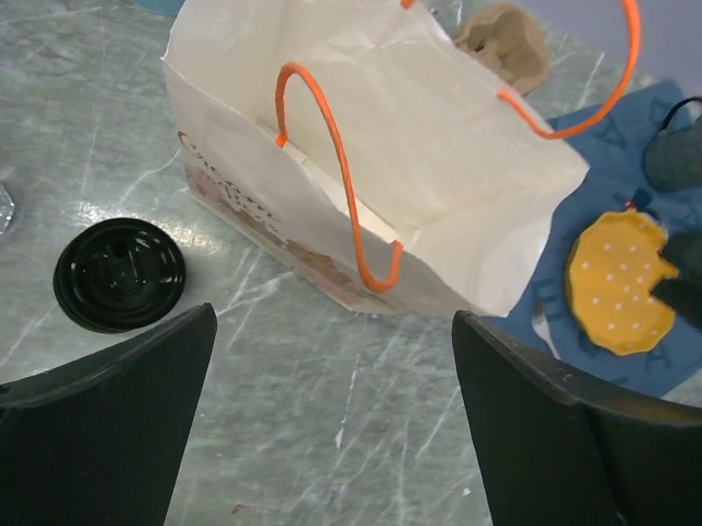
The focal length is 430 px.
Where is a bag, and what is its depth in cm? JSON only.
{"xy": [450, 191], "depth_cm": 34.6}
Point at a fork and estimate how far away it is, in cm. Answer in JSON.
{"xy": [540, 323], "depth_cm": 55.3}
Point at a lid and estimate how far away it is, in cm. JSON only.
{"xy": [121, 273], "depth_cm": 35.4}
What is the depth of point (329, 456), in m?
0.47
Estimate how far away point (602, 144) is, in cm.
60.4
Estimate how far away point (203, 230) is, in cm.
44.3
